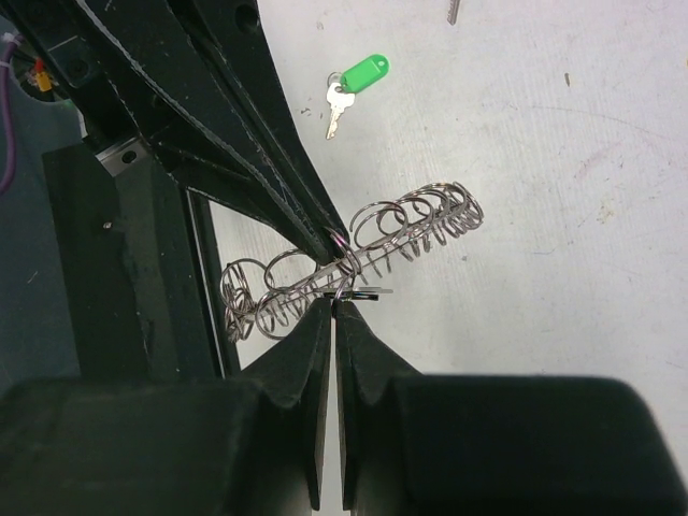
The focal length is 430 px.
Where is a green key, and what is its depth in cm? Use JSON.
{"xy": [371, 69], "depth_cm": 38.8}
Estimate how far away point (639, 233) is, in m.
0.37
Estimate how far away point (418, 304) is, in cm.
38.3
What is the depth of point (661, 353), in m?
0.36
